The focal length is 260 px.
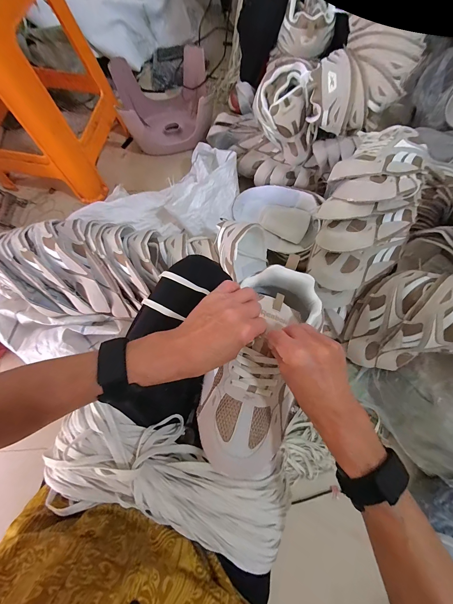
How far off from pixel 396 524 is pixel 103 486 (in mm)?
286

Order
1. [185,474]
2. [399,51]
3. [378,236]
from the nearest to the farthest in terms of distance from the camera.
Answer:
1. [185,474]
2. [378,236]
3. [399,51]

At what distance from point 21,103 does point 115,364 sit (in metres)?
0.75

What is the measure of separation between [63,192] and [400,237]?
93.9 cm

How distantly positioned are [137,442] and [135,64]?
129.1 cm

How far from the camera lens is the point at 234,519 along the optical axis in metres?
0.29

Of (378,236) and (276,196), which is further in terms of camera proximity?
(276,196)

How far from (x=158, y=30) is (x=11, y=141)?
69.1 centimetres

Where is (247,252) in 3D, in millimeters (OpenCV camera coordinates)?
(53, -123, 648)

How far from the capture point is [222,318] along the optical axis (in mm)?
251

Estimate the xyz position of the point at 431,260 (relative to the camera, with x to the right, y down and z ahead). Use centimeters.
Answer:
(47.7, -9.7, 60.5)

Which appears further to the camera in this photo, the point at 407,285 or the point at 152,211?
the point at 152,211

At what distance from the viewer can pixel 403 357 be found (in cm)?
58.5

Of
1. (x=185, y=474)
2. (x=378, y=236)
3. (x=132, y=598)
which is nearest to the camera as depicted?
(x=132, y=598)

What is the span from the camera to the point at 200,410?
1.090 feet

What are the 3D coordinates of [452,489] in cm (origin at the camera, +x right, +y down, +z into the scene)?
(47.5, 39.5, 54.4)

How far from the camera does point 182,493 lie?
0.29m

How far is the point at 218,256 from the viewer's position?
60.1 cm

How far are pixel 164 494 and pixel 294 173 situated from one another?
2.665ft

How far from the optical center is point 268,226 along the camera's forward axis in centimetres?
76.7

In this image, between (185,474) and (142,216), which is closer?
(185,474)

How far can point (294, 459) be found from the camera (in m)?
0.62

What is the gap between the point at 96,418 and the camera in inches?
12.28
